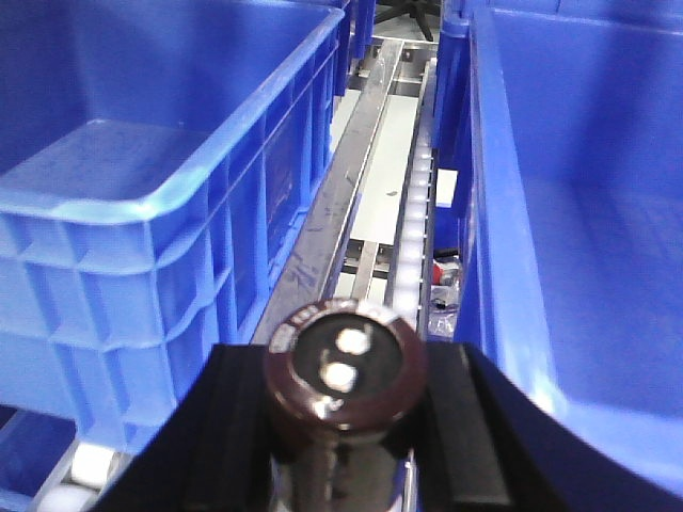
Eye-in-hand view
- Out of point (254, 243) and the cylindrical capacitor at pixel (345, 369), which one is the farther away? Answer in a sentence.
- For point (254, 243) versus the cylindrical capacitor at pixel (345, 369), the deeper object is point (254, 243).
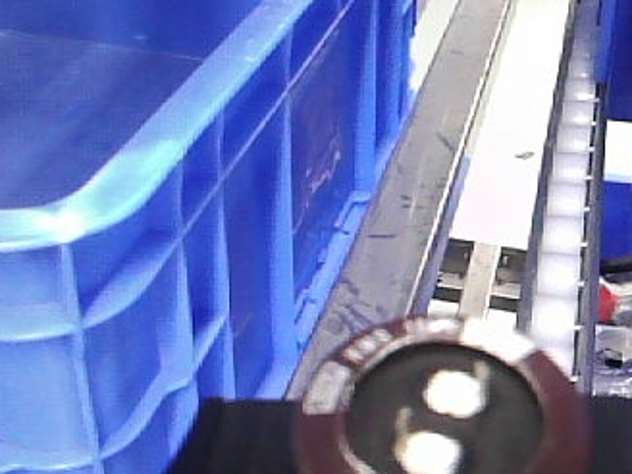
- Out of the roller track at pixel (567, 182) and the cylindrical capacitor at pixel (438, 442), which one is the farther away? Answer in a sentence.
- For the roller track at pixel (567, 182) versus the cylindrical capacitor at pixel (438, 442), the deeper object is the roller track.
